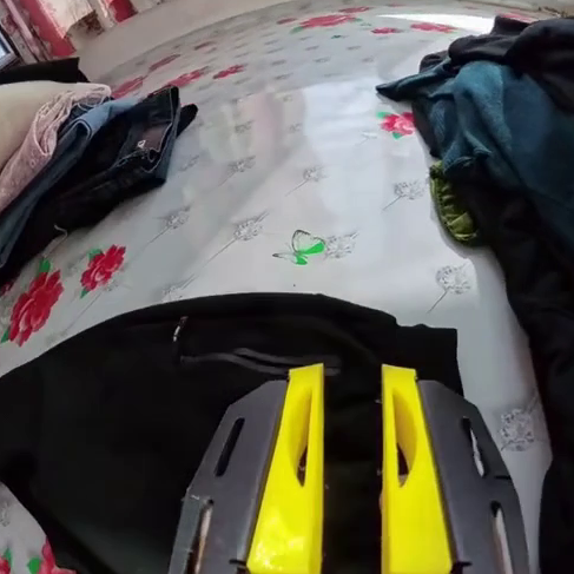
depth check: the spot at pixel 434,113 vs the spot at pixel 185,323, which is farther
The spot at pixel 434,113
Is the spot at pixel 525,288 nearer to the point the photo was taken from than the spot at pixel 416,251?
Yes
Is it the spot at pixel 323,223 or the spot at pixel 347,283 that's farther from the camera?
The spot at pixel 323,223
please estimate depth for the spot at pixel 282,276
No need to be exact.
41 cm
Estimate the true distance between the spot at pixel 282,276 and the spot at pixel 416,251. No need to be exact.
16 cm
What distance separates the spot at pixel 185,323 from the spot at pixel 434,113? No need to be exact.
50 cm
